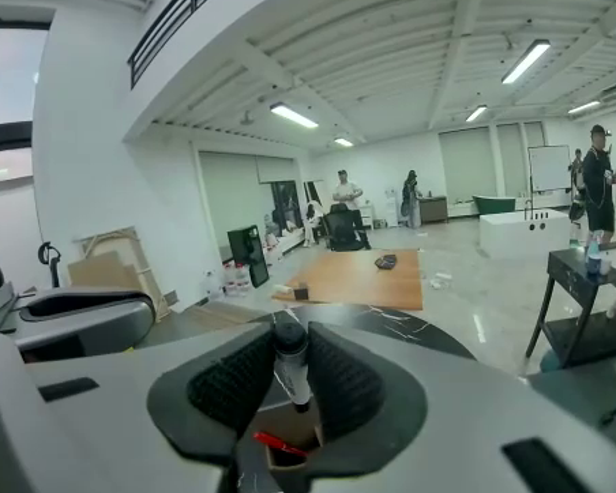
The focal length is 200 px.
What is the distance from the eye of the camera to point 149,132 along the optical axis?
238.4 cm

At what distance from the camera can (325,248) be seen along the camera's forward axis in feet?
18.11

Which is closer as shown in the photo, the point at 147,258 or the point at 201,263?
the point at 147,258

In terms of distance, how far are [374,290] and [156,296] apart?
2.92 m

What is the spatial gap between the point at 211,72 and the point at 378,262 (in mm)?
2650

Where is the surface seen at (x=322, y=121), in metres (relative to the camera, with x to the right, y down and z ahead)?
(0.359, -2.770, 4.114)

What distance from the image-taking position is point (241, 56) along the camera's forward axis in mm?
1402

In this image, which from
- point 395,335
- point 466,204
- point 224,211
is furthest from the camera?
point 466,204

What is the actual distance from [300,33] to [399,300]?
242.6 centimetres

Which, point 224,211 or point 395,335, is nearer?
point 395,335

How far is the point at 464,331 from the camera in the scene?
1.71m

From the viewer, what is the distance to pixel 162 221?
274.5 centimetres

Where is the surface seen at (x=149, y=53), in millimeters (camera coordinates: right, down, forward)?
(-2042, -2474, 1540)

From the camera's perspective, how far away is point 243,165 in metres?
4.56

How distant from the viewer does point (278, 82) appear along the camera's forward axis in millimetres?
1996

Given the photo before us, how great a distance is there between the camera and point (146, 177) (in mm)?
2455

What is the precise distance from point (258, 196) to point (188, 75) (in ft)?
12.31

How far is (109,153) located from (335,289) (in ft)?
10.82

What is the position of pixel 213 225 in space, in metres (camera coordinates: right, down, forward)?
(-1.826, -0.385, 3.718)

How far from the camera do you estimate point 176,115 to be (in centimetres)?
237.3

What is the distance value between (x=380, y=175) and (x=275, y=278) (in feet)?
13.93

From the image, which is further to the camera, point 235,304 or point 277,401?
point 235,304

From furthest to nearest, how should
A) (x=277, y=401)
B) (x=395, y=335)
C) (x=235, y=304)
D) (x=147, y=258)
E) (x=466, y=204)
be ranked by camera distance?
(x=466, y=204) → (x=235, y=304) → (x=147, y=258) → (x=395, y=335) → (x=277, y=401)
